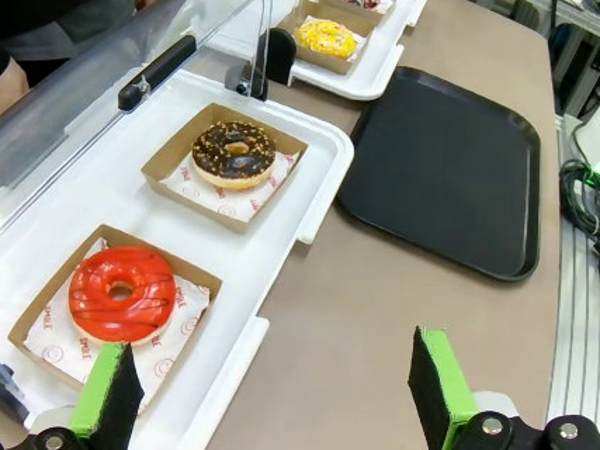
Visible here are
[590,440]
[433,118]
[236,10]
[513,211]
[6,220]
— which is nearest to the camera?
[590,440]

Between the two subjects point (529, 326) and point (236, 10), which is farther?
point (529, 326)

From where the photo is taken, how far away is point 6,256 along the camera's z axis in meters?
0.438

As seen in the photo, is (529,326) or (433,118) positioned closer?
(529,326)

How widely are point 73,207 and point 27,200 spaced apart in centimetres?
23.2

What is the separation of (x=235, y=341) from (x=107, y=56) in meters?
0.260

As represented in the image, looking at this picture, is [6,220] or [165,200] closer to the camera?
[6,220]

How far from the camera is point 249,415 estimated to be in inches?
15.83

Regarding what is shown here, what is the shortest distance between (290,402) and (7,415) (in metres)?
0.232

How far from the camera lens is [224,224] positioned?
1.632 feet

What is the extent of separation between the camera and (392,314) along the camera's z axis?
492mm

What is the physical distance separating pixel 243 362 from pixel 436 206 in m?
0.315

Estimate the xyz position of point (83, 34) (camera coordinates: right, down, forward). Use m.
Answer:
(-0.330, -0.294, 0.698)

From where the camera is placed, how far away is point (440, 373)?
0.117m

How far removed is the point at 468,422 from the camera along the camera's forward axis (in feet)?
0.322

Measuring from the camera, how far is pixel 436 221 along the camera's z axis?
0.585 meters

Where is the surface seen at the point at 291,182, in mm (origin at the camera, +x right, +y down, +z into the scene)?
(-9, -48, 566)

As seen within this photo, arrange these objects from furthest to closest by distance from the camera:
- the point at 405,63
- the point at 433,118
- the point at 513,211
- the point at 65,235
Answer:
the point at 405,63 > the point at 433,118 > the point at 513,211 > the point at 65,235

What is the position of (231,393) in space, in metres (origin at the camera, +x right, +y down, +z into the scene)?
(-0.053, 0.135, 0.391)

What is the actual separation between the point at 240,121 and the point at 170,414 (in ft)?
1.125

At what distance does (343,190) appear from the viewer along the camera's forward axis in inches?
23.04

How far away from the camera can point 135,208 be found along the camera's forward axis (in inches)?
19.93

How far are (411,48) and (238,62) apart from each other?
373mm
